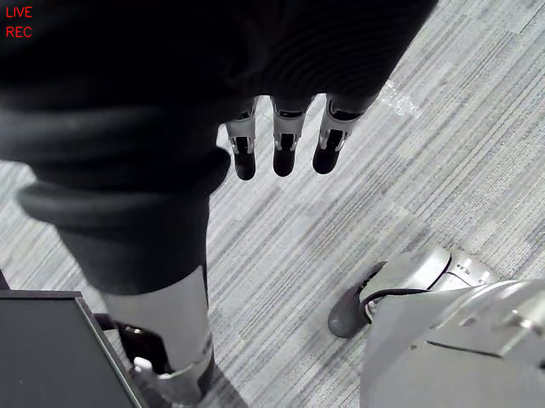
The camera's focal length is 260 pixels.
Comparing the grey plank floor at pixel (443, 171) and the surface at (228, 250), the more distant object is the surface at (228, 250).
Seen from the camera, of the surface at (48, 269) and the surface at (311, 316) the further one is the surface at (48, 269).
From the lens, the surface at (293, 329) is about 572 millimeters away.
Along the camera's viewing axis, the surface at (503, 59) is 525 millimeters out.
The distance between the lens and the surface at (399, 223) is 540 millimeters.
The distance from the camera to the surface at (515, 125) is 502 millimeters.
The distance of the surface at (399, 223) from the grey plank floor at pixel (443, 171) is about 138 millimeters.
